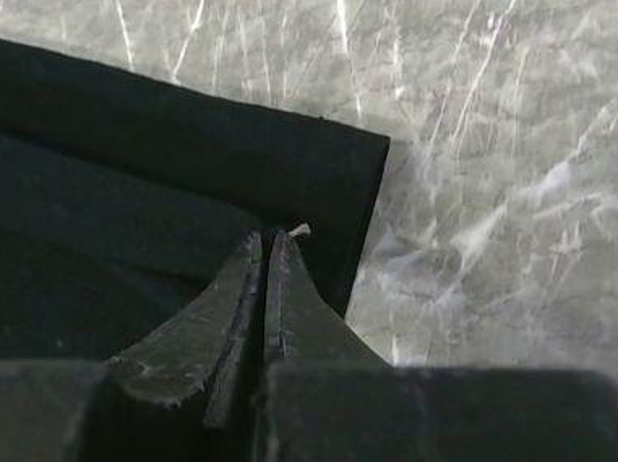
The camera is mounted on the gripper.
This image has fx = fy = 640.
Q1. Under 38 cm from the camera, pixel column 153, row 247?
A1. yes

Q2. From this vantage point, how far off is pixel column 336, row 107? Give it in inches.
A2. 7.8 in

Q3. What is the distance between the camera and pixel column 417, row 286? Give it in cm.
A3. 19.6 cm

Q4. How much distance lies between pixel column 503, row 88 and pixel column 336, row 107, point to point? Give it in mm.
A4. 51 mm

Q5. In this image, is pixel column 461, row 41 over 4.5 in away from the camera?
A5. yes

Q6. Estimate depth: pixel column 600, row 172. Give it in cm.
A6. 18.8 cm

